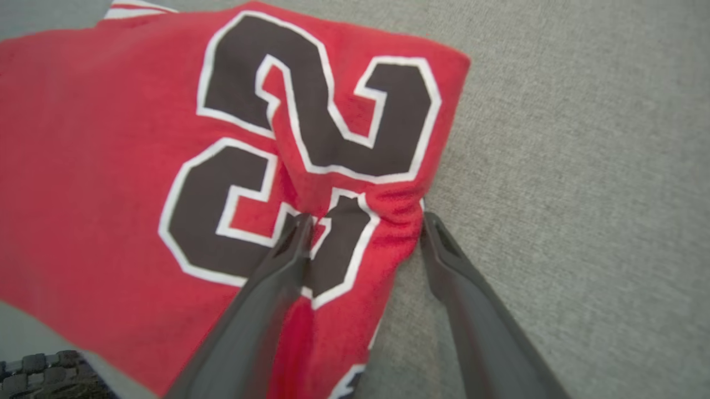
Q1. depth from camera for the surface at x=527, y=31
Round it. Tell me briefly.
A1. Around 14 cm.

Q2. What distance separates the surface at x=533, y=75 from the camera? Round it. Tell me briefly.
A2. I'd say 12 cm.

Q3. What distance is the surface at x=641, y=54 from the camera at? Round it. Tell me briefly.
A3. I'd estimate 12 cm.

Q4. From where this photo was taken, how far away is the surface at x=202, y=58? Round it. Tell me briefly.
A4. 9 cm from the camera.

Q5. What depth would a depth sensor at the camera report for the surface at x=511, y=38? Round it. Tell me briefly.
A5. 14 cm.

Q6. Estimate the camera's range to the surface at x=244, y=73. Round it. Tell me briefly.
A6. It's 9 cm away.

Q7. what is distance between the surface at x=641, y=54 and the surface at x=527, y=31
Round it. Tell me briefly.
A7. About 5 cm, straight-line.

